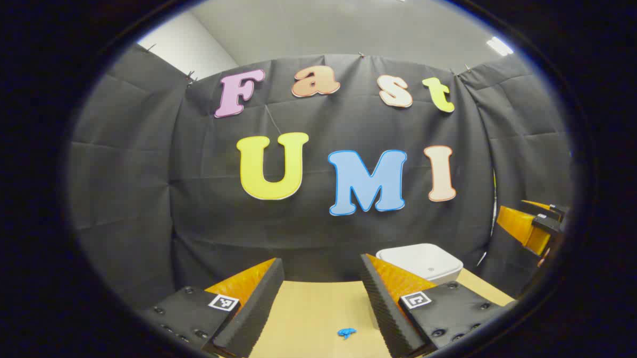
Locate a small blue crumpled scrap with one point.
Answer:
[346, 333]

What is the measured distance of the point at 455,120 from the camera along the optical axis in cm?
77.8

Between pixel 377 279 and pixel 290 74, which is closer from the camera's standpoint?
pixel 377 279

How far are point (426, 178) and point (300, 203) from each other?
0.65 meters

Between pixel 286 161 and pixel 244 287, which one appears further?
pixel 286 161

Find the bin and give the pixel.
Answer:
(420, 261)

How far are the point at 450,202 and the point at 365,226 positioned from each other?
534 mm

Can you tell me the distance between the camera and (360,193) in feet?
2.44

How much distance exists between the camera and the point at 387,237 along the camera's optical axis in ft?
2.41

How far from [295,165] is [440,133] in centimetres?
84.6

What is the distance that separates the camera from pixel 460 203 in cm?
74.2

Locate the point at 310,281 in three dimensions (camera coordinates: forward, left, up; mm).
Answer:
(723, 43, -592)

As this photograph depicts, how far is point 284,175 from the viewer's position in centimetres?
75.3

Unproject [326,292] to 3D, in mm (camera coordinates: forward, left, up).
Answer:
(587, -33, -561)

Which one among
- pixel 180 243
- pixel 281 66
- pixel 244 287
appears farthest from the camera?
pixel 281 66

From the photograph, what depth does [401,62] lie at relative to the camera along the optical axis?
0.82 m

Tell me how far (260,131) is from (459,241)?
1365 millimetres

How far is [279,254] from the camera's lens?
72.9cm

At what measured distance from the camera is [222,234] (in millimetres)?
723
